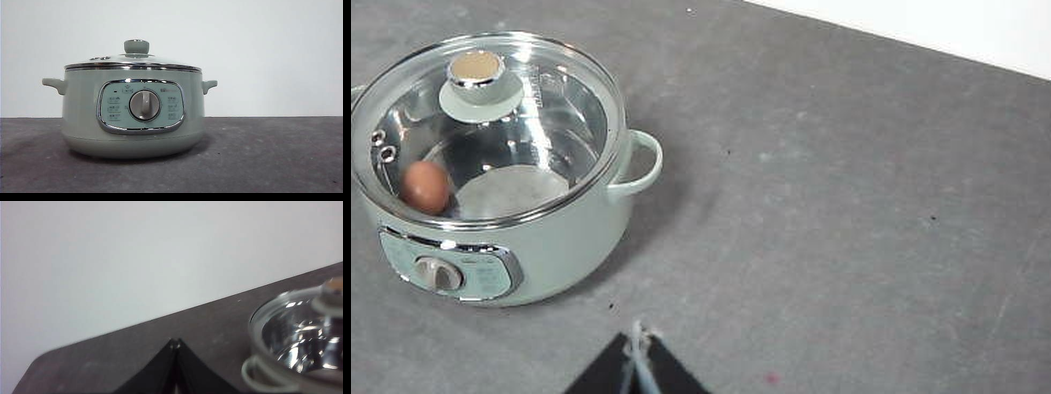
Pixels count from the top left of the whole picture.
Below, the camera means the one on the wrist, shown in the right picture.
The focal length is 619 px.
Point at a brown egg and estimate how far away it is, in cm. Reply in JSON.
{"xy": [425, 184], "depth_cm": 56.1}
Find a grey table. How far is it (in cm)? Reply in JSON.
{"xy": [850, 201], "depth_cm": 64.9}
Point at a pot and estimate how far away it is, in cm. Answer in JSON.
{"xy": [499, 249], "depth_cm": 48.4}
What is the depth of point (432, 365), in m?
0.54
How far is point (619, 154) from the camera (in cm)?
52.4
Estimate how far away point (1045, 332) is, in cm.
56.1
